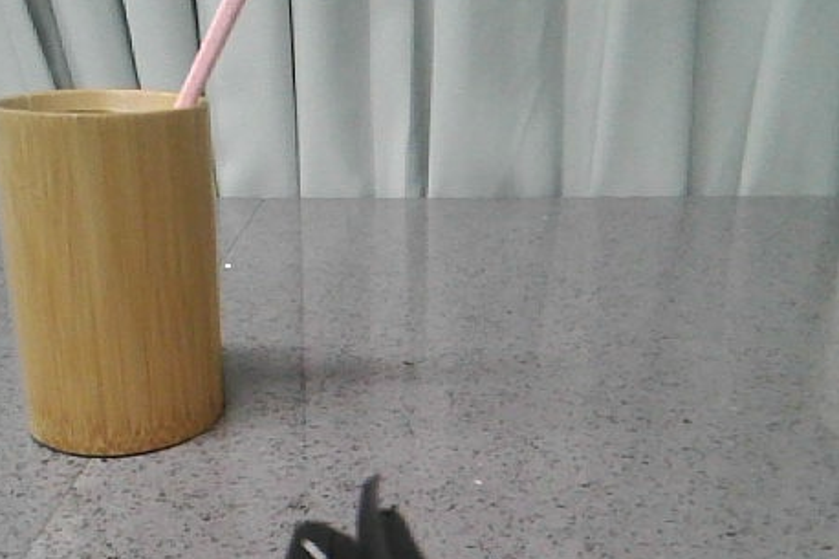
[INFO] breadth of the cylinder: 78 millimetres.
[INFO] the chopstick depth: 323 millimetres.
[INFO] depth to the cylinder: 323 millimetres.
[INFO] the cylinder measured length: 149 millimetres.
